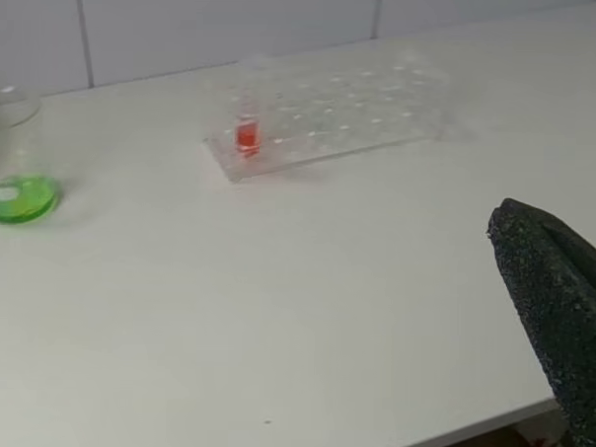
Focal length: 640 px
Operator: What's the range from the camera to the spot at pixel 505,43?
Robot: That's 0.916 meters.
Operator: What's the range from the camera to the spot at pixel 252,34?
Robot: That's 0.834 meters.
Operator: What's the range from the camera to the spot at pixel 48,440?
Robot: That's 0.399 meters.
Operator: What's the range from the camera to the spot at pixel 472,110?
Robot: That's 0.771 meters.
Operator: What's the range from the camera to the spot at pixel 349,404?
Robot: That's 0.447 meters.
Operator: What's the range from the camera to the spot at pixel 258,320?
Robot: That's 0.498 meters.
